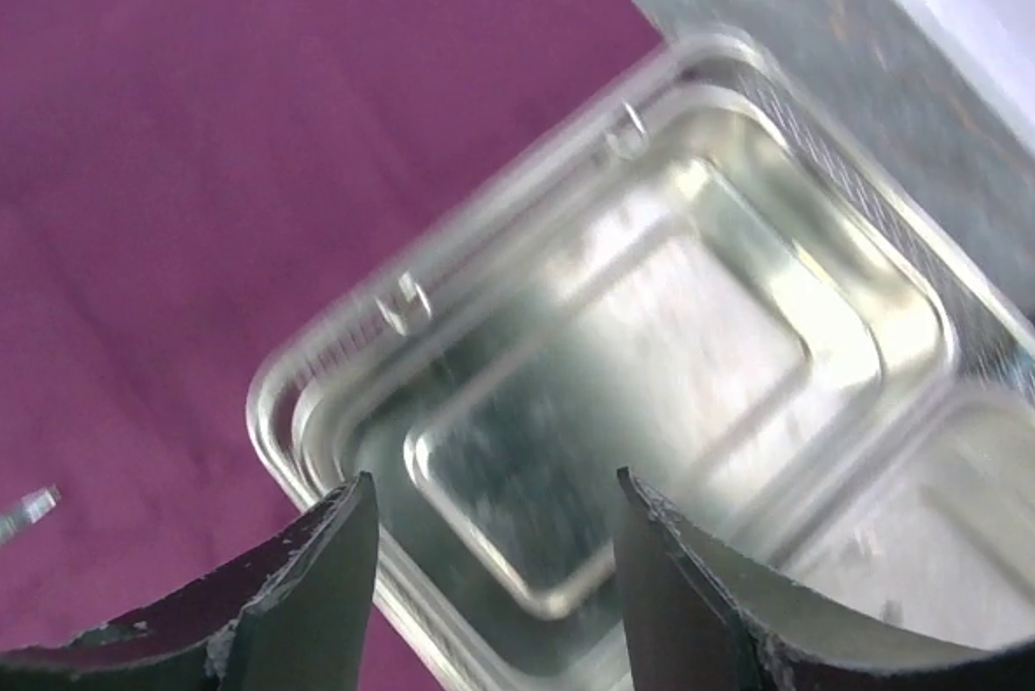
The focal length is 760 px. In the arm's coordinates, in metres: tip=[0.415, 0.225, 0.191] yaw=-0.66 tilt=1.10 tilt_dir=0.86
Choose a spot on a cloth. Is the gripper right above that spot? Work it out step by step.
Cloth: pixel (95, 172)
Going straight down, the gripper lands at: (453, 533)
Offset right in the image ~ -0.164 m
Offset up in the image ~ 0.159 m
Image right, in the arm's axes = (cos(yaw), sin(yaw)) = (cos(-0.66), sin(-0.66)) = (0.790, -0.613)
Image up, in the arm's axes = (-sin(yaw), cos(yaw)) = (0.613, 0.790)
Move = offset right * image right + offset up * image up = -0.164 * (0.790, -0.613) + 0.159 * (0.613, 0.790) = (-0.032, 0.226) m
Goal = tip + move = (0.415, 0.225) + (-0.032, 0.226) = (0.383, 0.451) m
Distance to move = sqrt((-0.032)**2 + 0.226**2) = 0.228 m
Lined up (within 0.02 m)? 0.228 >= 0.02, so no
